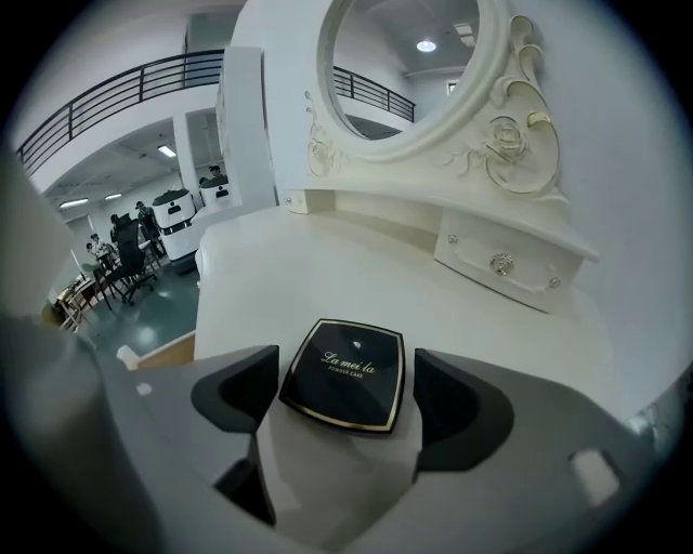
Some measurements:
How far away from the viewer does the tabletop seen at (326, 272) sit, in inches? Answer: ~8.6 inches.
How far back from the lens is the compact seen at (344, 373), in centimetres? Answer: ~9.5 centimetres.
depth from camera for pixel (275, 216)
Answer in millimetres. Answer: ~505 millimetres.
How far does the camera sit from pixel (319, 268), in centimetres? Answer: ~22.8 centimetres.
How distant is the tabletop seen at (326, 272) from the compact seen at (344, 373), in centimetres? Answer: ~14.3 centimetres.
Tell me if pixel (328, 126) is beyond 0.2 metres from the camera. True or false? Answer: True.
